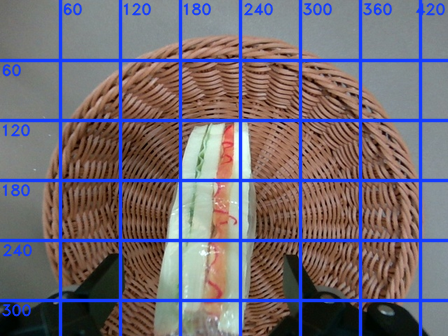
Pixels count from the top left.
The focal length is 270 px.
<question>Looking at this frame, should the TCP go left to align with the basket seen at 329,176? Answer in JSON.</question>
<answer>{"result": false}</answer>
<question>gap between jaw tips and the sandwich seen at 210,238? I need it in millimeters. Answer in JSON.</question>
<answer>{"result_mm": 15}</answer>
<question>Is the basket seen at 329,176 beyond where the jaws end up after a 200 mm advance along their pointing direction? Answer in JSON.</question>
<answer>{"result": false}</answer>
